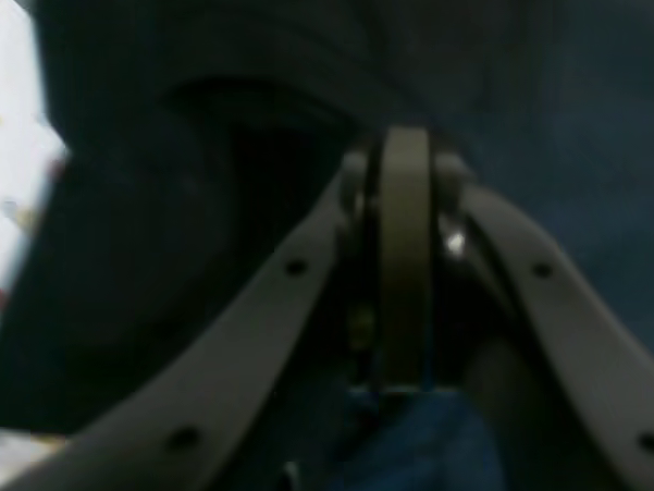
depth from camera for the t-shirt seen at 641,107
~17.0 centimetres
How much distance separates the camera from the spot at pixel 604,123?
~17.1 centimetres
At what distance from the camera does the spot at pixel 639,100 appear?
~16.9 centimetres
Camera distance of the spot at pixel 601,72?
~16.7 centimetres
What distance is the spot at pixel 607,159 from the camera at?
~17.5 centimetres
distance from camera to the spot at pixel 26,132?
~23.6 centimetres
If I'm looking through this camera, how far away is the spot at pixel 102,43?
~19.8 centimetres
